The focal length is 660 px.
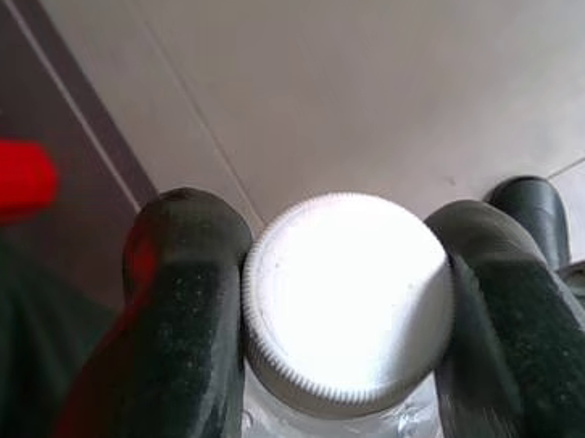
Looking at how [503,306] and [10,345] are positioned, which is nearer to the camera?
[503,306]

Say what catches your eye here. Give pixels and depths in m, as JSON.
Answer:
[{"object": "white screw lid", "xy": [345, 305], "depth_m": 0.080}]

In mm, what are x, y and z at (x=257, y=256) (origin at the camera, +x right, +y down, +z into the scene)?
(-4, 5, 83)

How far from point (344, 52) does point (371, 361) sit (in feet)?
1.89

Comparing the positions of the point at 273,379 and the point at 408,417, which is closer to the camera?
the point at 273,379

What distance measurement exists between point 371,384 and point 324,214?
2.3 cm

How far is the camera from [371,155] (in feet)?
2.08

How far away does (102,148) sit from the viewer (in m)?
0.69

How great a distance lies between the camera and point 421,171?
62.9 cm

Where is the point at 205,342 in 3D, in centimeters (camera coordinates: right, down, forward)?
(-0.9, 1.2, 6.5)

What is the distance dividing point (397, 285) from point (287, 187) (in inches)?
22.59

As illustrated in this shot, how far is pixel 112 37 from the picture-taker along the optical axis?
2.198ft

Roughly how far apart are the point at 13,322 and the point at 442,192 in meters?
0.42

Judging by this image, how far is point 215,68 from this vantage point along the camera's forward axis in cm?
65.2

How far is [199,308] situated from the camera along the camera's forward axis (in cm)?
6.9

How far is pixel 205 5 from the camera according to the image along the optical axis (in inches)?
25.33

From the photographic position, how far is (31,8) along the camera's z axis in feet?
2.24

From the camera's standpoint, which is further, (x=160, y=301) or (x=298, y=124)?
(x=298, y=124)
